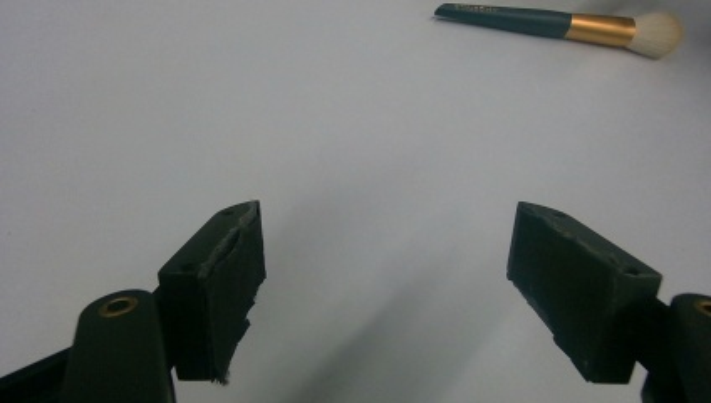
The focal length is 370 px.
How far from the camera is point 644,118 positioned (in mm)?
241

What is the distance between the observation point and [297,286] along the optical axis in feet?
0.55

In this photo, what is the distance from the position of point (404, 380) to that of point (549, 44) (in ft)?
0.88

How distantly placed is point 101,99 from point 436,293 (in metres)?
0.23

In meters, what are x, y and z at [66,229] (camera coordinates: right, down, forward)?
(-0.141, 0.013, 0.176)

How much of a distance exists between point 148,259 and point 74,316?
3.6 centimetres

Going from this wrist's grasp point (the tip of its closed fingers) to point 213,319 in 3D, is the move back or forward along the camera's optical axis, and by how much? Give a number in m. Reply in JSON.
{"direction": "back", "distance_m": 0.044}

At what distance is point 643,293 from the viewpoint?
67mm

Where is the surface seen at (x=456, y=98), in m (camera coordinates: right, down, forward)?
(0.067, -0.069, 0.241)

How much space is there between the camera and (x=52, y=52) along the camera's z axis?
0.24 metres

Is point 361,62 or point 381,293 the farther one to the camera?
point 361,62

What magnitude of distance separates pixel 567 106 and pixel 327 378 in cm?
22.7

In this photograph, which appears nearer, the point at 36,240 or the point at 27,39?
the point at 36,240

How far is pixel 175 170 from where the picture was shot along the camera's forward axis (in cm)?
19.8

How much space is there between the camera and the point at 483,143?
22.1cm

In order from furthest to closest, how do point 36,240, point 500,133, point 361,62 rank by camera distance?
point 361,62 → point 500,133 → point 36,240

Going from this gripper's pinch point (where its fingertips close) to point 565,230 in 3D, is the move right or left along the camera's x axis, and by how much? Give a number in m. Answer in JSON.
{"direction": "right", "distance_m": 0.038}

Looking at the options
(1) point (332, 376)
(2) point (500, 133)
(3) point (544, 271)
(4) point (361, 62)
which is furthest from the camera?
(4) point (361, 62)

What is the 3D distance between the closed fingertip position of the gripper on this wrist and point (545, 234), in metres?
0.04

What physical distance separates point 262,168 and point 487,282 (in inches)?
5.17

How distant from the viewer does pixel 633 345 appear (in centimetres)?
7.0

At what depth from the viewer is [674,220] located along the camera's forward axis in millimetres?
200

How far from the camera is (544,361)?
15.6cm

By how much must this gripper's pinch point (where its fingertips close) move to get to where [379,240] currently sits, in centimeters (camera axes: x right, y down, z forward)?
(0.2, 1.2, 7.0)

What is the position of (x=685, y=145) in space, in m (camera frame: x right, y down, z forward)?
(0.210, -0.036, 0.231)

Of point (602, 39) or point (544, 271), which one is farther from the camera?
point (602, 39)

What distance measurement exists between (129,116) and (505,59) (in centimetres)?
25.6
